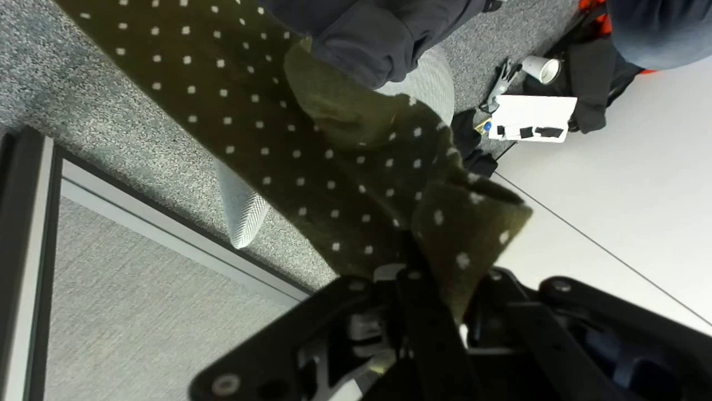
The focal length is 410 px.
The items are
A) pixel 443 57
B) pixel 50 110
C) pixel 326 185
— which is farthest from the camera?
pixel 50 110

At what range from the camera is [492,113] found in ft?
5.786

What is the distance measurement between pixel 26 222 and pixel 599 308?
0.881 m

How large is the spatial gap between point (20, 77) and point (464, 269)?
1122mm

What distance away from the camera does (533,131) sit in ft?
5.874

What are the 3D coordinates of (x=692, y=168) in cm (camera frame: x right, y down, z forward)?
(119.4, -11.9, 145.6)

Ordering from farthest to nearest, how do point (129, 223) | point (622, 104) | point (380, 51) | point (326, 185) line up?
point (622, 104)
point (129, 223)
point (380, 51)
point (326, 185)

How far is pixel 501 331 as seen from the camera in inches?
4.10

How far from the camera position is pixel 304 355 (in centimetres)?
9.4

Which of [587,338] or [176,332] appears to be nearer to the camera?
[587,338]

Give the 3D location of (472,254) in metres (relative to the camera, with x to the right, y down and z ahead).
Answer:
(0.036, 0.017, 0.127)

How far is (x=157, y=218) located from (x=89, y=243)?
0.192 m

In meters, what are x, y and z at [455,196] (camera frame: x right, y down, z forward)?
(0.032, -0.002, 0.132)

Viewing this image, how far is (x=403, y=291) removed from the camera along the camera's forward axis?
0.391 feet

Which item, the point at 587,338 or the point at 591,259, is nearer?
the point at 587,338

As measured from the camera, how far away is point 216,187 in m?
1.283

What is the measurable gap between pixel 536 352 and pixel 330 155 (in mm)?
119

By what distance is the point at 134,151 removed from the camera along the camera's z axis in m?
1.099

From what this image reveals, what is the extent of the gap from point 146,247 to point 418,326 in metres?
1.359

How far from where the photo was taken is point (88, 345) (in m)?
1.386

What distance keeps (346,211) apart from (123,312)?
1.484 meters

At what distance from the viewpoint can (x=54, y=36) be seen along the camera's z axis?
0.874m
